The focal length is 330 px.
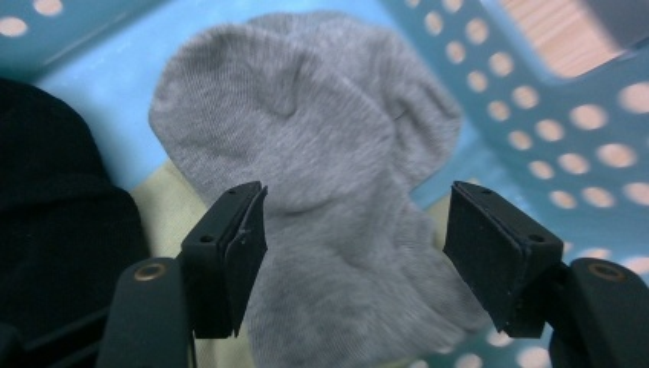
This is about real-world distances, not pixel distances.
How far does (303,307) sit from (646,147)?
0.365 ft

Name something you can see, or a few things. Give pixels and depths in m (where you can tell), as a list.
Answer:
- pale yellow cloth [159, 207]: 0.138 m
- basket [538, 92]: 0.116 m
- grey sock [322, 124]

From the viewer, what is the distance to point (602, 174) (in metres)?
0.114

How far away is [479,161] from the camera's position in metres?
0.156

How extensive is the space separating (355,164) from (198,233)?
0.056 meters

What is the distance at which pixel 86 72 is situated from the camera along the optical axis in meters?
0.143

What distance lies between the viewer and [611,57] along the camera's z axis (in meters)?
0.091

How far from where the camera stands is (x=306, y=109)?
0.329ft

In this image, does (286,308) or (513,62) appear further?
(513,62)

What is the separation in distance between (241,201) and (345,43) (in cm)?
7.6

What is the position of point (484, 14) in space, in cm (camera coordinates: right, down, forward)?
(5.6, -5.9, 11.5)

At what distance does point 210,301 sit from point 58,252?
78mm

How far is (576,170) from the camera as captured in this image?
0.122 metres

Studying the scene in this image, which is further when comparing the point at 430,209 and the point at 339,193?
the point at 430,209

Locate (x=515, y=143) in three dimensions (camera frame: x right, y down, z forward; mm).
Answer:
(80, -17, 140)

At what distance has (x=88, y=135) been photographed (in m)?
0.130

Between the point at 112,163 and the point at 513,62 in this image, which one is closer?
the point at 513,62

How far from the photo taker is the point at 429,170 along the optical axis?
14.3cm
